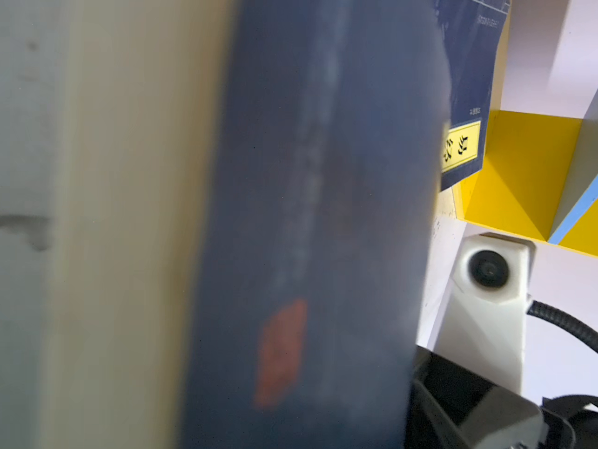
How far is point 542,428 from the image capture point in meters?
0.154

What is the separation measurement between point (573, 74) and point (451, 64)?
1.724 ft

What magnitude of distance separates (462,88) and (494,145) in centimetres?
38.2

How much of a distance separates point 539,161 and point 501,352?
45.9 cm

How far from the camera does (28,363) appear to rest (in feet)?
0.233

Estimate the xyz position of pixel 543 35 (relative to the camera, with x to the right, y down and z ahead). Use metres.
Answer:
(0.398, -0.287, 0.487)

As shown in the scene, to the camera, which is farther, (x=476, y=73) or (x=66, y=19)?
(x=476, y=73)

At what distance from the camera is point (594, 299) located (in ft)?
1.968

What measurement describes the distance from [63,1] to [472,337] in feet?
0.697

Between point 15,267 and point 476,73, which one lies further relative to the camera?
point 476,73

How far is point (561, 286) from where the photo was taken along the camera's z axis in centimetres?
63.1

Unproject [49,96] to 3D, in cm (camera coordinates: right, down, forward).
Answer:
(-4.8, -2.3, 6.2)

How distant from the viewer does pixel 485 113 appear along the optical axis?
0.274m

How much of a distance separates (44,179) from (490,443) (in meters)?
0.168

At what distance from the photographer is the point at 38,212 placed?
2.60 inches

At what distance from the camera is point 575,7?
0.430 meters

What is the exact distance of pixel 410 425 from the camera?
0.074 m

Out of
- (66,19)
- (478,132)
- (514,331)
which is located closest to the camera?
(66,19)

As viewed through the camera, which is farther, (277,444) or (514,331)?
(514,331)

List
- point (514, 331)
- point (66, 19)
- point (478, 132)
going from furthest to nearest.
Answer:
point (478, 132), point (514, 331), point (66, 19)

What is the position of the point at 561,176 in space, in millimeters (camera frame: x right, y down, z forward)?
(416, -71, 474)

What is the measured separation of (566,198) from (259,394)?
1.667ft

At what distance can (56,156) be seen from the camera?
2.59 inches
